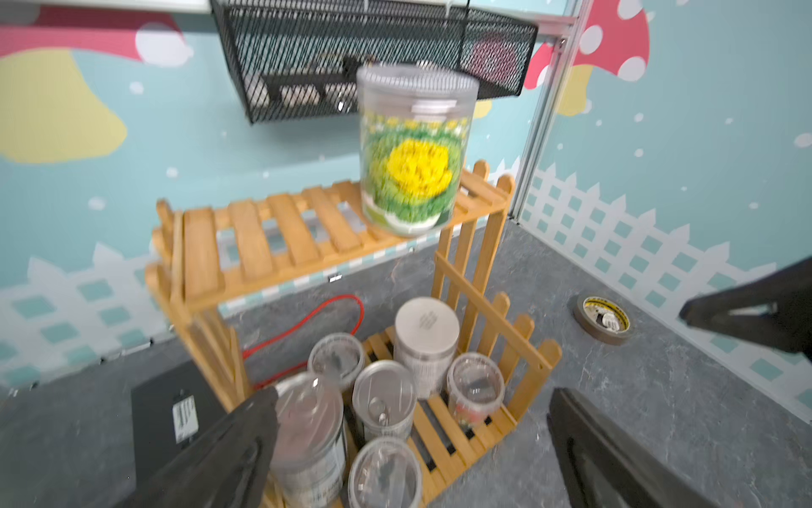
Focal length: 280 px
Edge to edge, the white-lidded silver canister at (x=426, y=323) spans 7.4 centimetres.
